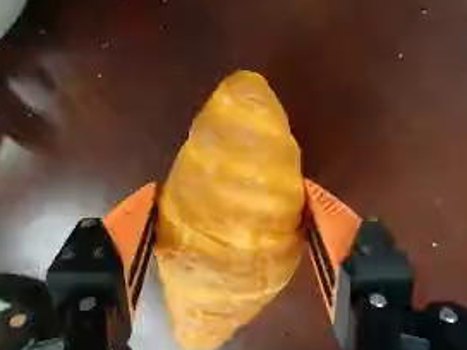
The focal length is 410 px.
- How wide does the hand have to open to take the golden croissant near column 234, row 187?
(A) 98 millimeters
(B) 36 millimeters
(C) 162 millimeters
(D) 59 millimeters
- D
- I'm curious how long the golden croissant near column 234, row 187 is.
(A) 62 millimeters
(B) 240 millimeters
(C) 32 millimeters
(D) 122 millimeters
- D
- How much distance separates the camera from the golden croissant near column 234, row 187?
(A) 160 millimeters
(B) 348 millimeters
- A
